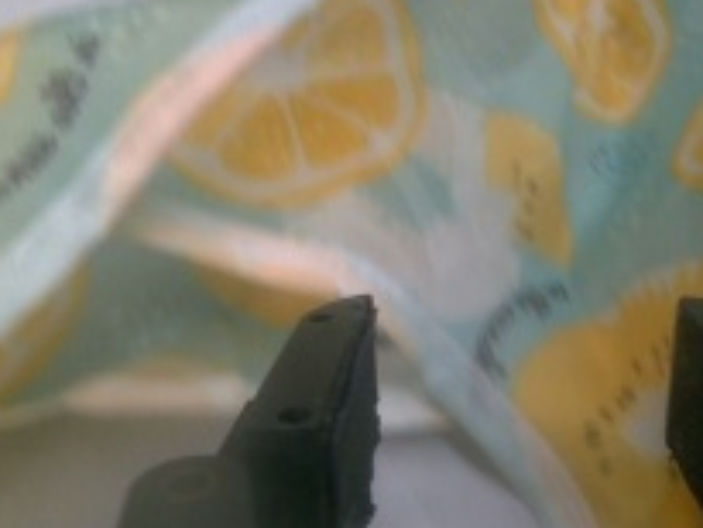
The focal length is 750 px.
> How far apart are pixel (399, 87) and pixel (440, 330) in real space, point to point? Reply in plain English.
A string stretched from pixel (399, 87) to pixel (440, 330) would measure 6 centimeters.
> I'd like the distance from the camera to pixel (214, 173). Reply in plain English.
The camera's distance to pixel (214, 173) comes out to 15 centimeters.
> Could you figure out which of pixel (334, 444) and pixel (440, 330) is farther away? Reply in plain English.
Of the pair pixel (334, 444) and pixel (440, 330), the one farther out is pixel (440, 330).
> For this image, determine the depth of pixel (368, 77). Reply in plain English.
The camera's distance to pixel (368, 77) comes out to 16 centimeters.
> Give me the depth of pixel (389, 183). Reply in plain English.
In camera coordinates, pixel (389, 183) has a depth of 15 centimeters.
> Does pixel (413, 337) or pixel (399, 87) sit farther from the camera? Reply in plain English.
Given pixel (413, 337) and pixel (399, 87), the farther one from the lens is pixel (399, 87).
